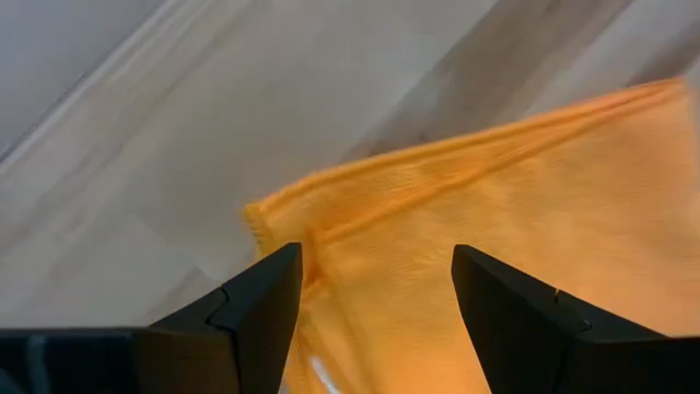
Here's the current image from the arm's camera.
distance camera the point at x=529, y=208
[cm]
16.4

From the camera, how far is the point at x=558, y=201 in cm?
16.6

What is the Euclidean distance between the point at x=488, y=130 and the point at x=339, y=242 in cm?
8.3

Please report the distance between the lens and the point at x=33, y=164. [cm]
14.2

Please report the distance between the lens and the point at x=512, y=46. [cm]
16.2

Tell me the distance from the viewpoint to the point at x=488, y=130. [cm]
15.9

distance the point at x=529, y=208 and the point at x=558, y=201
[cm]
1.5

